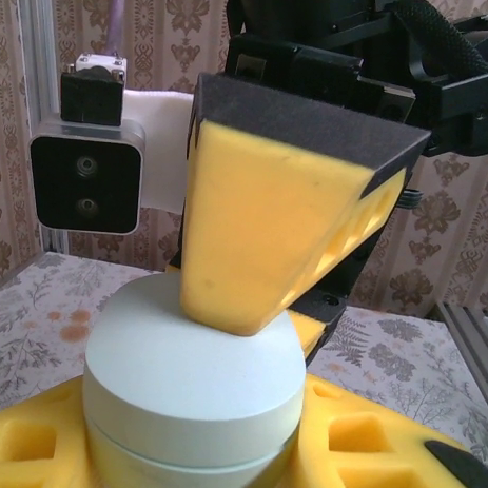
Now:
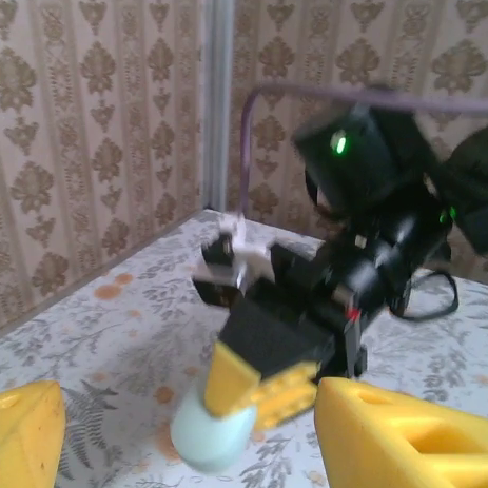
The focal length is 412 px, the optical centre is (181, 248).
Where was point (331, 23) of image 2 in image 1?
[154, 62]
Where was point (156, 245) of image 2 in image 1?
out of view
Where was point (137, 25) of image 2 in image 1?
out of view
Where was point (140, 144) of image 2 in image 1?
out of view
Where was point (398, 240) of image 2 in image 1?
hidden
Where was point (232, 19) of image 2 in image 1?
[55, 52]
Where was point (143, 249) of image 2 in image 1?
out of view
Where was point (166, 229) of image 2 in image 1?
[1, 279]
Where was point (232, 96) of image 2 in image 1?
hidden
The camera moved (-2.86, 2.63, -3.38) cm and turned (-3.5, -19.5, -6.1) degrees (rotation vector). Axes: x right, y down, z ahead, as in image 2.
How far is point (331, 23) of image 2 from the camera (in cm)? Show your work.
Match in image 1: (154, 62)
Lens distortion: small
Corrected for the turn = (154, 62) rotated by (3.5, 19.5, 6.1) degrees = (322, 27)
Disparity in x = 322 - 331 = -9 px, too small to triangulate
Estimated depth ~ 65.4 cm
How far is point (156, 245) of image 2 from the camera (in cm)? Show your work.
Match in image 1: out of view, so can't triangulate
Estimated depth ~ 73.5 cm
